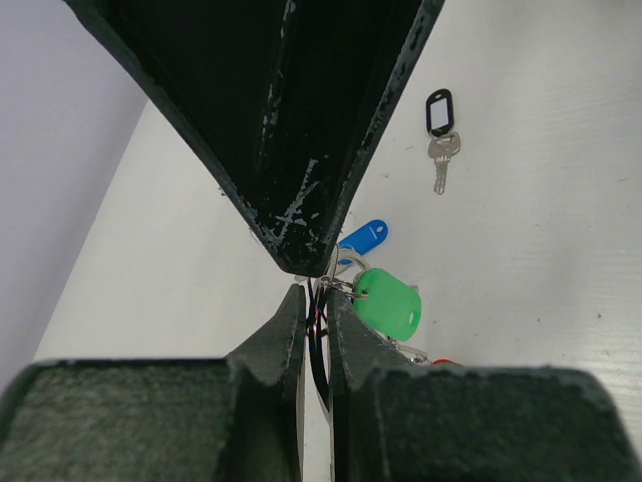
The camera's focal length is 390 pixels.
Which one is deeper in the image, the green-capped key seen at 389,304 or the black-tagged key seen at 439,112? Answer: The black-tagged key
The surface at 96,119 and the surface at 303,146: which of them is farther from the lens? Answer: The surface at 96,119
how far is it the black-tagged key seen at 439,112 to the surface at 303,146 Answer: 0.266 metres
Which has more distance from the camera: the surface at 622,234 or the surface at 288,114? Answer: The surface at 622,234
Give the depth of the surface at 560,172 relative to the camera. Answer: 0.252 metres
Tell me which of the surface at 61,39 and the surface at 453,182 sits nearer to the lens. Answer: The surface at 453,182
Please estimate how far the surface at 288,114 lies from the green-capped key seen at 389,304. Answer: 0.089 metres
